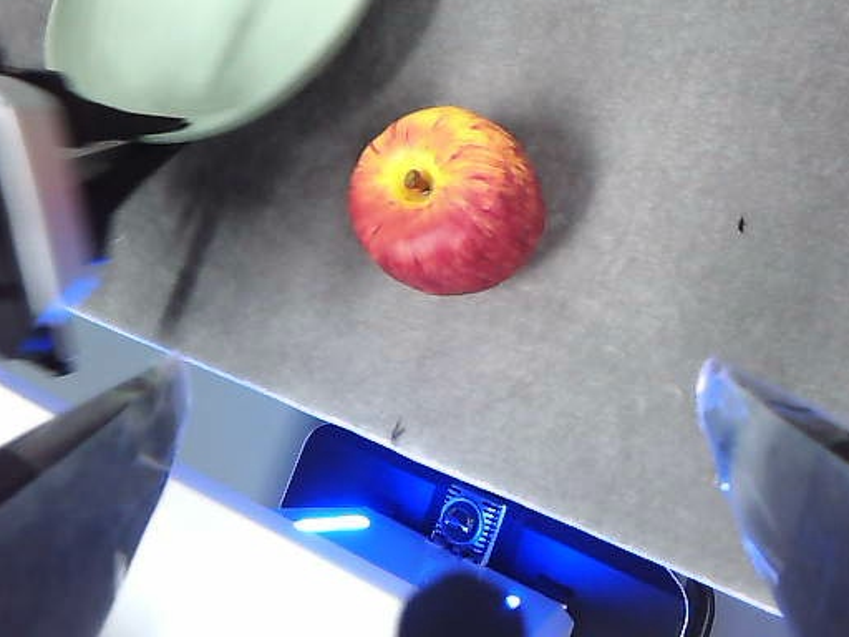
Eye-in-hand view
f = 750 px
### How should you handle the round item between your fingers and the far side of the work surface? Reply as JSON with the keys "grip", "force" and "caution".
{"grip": "close both fingers around its widest part", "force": "gentle but firm", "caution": "avoid squeezing hard enough to bruise it, and don't let it roll"}

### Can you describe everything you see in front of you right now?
A red and yellow apple sits on a grey surface, with part of a pale green dish at the upper left. My two gripper fingers show at the lower left and lower right. Beyond the edge of the surface there is a dark recess lit by blue light, next to a bright white area.

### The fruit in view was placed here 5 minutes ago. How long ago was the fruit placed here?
5 minutes ago

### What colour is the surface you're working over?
Grey

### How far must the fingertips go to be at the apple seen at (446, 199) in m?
0.132 m

